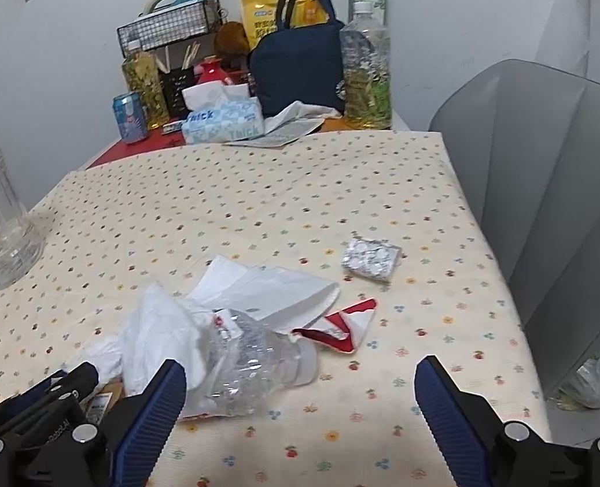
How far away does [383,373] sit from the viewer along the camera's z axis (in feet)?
0.731

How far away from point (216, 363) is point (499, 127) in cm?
62.3

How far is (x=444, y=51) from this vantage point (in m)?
0.868

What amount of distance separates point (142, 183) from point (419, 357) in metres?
0.472

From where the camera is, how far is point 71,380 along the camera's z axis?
17.2 centimetres

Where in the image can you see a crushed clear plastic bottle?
(253,361)

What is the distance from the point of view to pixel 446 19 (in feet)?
2.645

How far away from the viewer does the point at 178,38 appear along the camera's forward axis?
772mm

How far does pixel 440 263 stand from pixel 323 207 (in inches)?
5.85

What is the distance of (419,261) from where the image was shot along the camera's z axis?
0.309m

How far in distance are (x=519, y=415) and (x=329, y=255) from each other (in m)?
0.213

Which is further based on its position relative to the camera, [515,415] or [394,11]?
[394,11]

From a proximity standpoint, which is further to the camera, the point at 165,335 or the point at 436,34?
the point at 436,34

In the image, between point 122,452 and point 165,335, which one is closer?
point 122,452

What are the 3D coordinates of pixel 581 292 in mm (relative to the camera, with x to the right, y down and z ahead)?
(419, 65, 404)

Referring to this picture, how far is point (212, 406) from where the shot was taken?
17.2cm

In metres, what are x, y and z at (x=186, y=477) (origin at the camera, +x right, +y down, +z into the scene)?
(-0.068, 0.139, 0.171)

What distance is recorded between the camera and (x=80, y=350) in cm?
25.5
